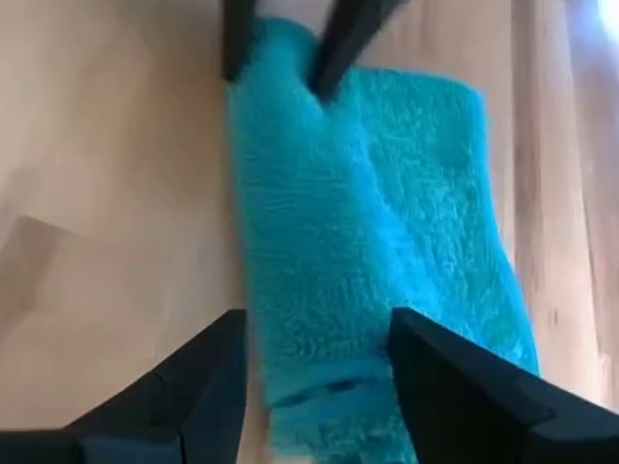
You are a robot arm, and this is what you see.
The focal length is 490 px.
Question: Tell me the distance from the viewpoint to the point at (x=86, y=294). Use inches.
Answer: 4.9 in

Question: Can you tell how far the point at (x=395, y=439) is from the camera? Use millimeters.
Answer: 108 mm

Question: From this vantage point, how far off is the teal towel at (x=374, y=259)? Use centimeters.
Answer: 13.1 cm

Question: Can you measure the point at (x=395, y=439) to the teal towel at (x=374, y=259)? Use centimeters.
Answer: 4.5 cm

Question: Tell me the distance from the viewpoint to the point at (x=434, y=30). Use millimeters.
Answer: 247 mm

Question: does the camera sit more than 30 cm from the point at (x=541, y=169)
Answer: no

